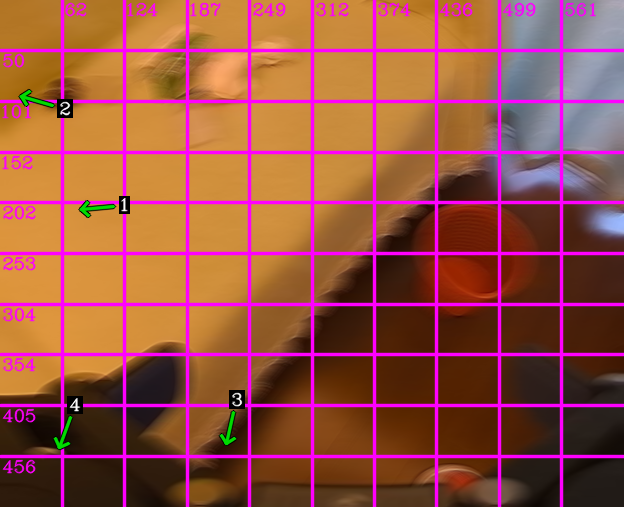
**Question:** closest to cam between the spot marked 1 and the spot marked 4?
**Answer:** the spot marked 4

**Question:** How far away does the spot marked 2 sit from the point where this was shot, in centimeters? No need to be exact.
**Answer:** approximately 75 centimetres

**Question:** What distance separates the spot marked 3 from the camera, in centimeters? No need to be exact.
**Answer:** approximately 89 centimetres

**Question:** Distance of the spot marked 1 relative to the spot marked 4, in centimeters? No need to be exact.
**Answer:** approximately 67 centimetres

